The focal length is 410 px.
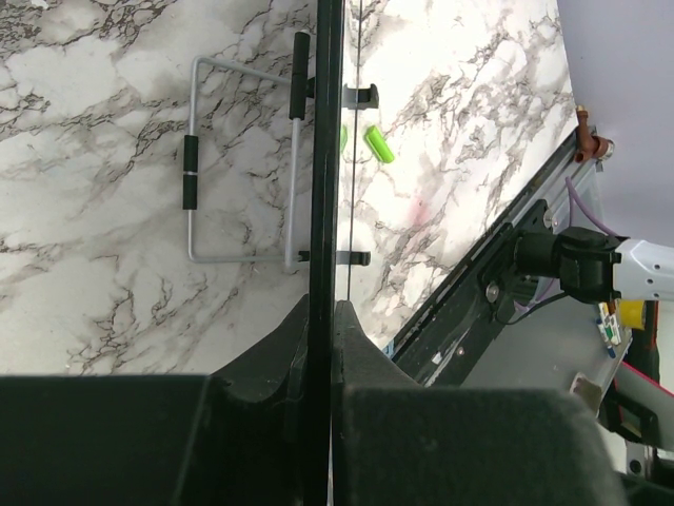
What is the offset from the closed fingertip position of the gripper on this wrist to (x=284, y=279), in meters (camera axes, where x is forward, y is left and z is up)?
(0.225, 0.043, -0.001)

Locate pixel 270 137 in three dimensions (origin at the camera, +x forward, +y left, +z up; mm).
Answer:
(348, 59, 102)

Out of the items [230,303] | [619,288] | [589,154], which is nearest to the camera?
[230,303]

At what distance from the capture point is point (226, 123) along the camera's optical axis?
1.061 feet

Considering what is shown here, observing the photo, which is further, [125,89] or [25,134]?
[125,89]

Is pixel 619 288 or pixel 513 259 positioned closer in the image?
pixel 619 288

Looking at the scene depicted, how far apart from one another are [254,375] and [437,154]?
451mm

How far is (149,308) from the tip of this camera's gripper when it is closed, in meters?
0.206

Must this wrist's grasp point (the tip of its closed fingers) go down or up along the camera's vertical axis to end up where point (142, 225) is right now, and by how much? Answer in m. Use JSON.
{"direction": "up", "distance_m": 0.042}

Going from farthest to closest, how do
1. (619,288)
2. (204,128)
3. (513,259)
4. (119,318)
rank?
(513,259), (619,288), (204,128), (119,318)

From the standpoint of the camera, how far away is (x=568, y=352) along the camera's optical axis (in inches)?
30.75

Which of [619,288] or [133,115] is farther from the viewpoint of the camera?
[619,288]

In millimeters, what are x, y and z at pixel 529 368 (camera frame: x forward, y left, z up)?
(689, -319, -186)

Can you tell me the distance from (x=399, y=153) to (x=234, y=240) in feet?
0.688

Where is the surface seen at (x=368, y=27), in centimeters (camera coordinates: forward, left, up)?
(40.0, -2.8, 22.5)

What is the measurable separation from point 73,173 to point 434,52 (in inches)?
15.17

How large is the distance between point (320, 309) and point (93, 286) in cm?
24.2

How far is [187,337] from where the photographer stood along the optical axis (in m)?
0.324

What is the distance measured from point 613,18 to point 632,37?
4.0 centimetres

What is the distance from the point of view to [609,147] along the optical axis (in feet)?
2.315

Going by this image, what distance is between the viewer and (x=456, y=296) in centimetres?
54.4

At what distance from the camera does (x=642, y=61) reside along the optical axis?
623 mm

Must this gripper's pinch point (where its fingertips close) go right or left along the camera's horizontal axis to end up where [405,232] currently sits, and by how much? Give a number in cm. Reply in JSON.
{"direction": "right", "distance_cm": 8.1}

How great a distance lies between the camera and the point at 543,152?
64.3 centimetres

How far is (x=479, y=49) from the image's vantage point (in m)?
0.513

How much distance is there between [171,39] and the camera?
29.1 centimetres
